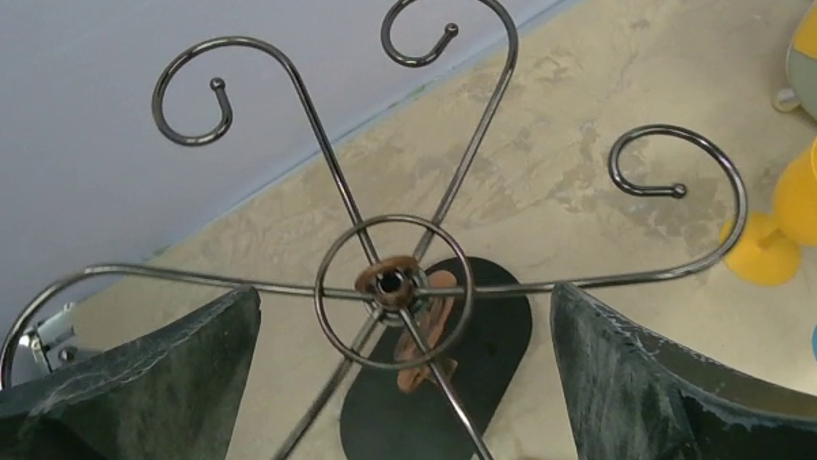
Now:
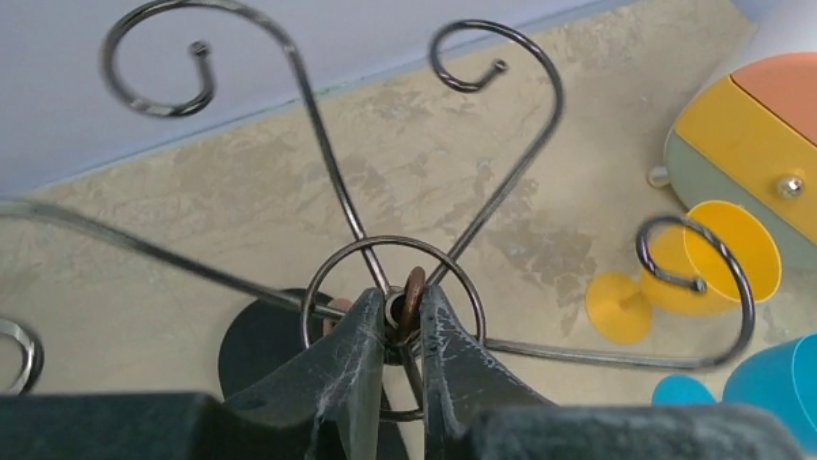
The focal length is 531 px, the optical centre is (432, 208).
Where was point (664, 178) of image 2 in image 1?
[792, 101]
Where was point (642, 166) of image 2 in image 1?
[765, 92]
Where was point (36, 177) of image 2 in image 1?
[200, 217]
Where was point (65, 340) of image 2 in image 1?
hidden
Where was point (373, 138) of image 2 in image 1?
[473, 123]
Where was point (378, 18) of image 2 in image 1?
[456, 8]
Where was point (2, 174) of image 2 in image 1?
[176, 220]
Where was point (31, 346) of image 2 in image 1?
hidden
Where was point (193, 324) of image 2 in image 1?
[344, 322]
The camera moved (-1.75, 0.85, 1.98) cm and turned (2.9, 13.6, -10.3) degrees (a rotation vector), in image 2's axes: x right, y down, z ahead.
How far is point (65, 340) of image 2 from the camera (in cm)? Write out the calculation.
Same point in image 1: hidden, so can't triangulate
Estimated depth ≈ 42.0 cm
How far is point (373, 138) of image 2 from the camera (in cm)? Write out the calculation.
Same point in image 1: (473, 123)
Lens distortion: small
With the camera's turn undone = (473, 123) rotated by (-2.9, -13.6, 10.3) degrees = (359, 147)
Shift in x = 359 - 373 = -14 px
Pixels from centre = 359 - 432 = -73 px
Depth = (focal length · move right - pixels from centre · move ahead) / shift = (531 · (-1.75) - (-73) · 1.98) / (-14) = (-929.25 - (-144.54)) / (-14) = -784.71 / (-14) = 56.1 cm
